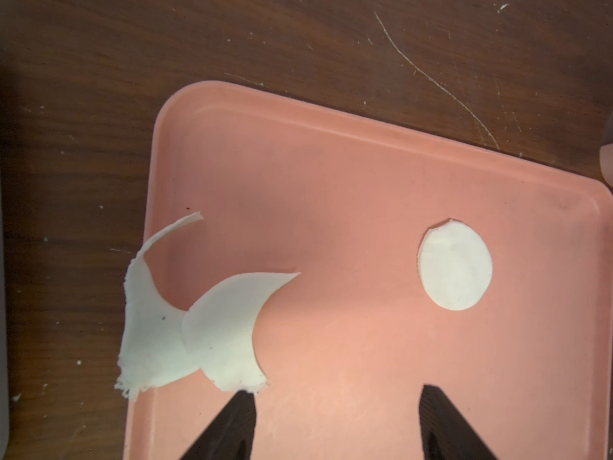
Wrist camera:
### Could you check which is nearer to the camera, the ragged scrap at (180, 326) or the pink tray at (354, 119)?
the ragged scrap

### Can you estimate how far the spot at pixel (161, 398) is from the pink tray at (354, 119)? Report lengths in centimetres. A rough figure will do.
approx. 20 centimetres

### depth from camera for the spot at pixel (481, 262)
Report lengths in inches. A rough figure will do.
approx. 8 inches

